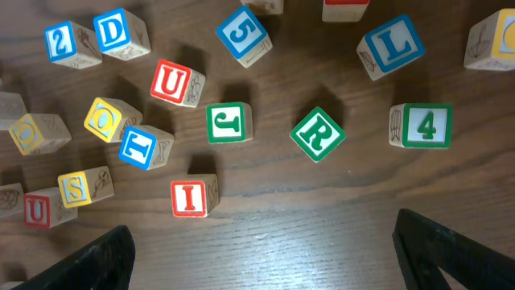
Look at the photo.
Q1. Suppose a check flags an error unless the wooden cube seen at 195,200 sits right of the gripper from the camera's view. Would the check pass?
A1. no

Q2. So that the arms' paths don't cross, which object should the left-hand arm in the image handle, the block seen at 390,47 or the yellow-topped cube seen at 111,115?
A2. the yellow-topped cube

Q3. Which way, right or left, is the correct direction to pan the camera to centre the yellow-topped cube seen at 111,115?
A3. left

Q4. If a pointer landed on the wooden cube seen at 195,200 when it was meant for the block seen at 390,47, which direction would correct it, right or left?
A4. right

